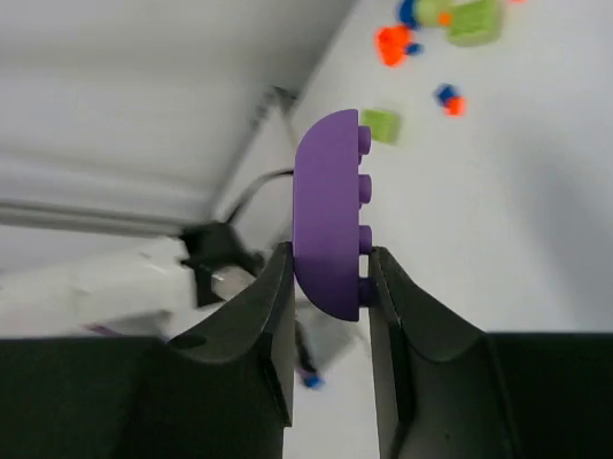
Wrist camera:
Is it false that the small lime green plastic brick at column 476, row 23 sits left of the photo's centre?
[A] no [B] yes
B
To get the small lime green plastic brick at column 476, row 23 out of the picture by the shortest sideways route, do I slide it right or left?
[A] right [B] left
A
